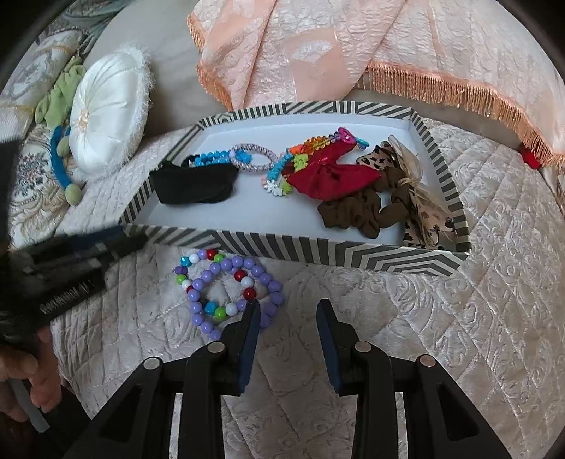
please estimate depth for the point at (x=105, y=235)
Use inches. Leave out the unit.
6.0
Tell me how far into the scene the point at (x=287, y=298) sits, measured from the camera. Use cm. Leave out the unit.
15.3
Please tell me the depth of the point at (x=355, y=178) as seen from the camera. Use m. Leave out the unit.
0.149
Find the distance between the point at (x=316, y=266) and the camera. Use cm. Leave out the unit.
16.1
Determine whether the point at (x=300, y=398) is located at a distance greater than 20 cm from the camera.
No
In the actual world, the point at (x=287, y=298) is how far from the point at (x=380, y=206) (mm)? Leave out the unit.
104
